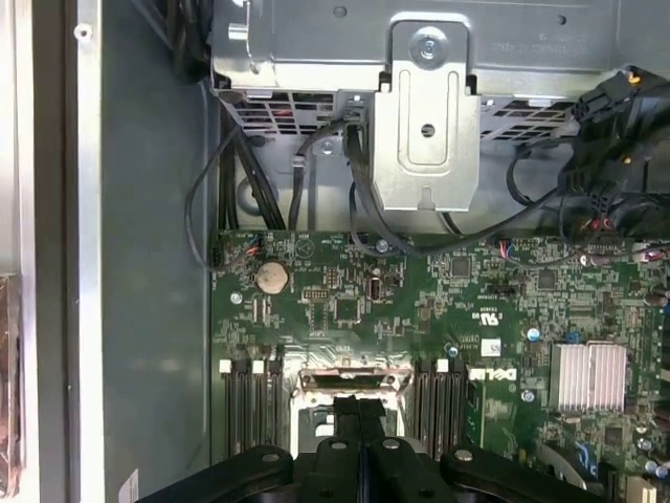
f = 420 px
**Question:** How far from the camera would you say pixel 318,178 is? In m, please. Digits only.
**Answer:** 0.286

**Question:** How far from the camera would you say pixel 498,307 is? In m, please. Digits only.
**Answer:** 0.278

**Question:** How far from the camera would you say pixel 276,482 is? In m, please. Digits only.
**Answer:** 0.103

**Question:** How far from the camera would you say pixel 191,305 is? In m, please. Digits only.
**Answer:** 0.238

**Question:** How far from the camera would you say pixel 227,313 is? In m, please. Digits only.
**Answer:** 0.274

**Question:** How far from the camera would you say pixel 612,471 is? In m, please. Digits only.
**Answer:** 0.275

